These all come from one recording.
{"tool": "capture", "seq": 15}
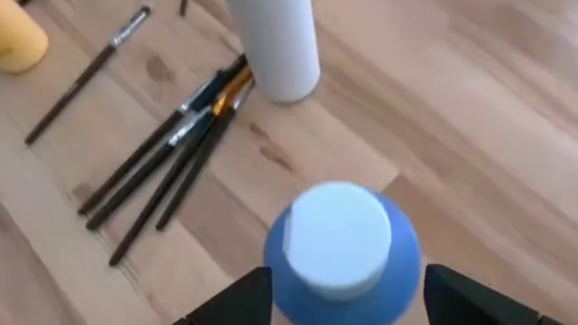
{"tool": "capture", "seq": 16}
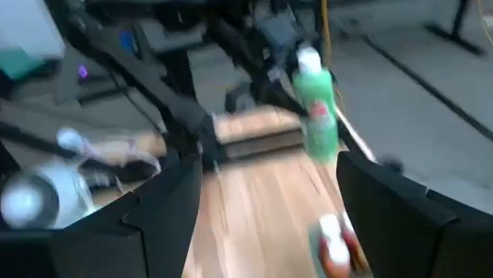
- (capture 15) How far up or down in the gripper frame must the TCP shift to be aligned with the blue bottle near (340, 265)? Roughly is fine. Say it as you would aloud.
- nine millimetres up
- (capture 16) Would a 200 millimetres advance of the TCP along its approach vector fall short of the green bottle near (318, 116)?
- yes
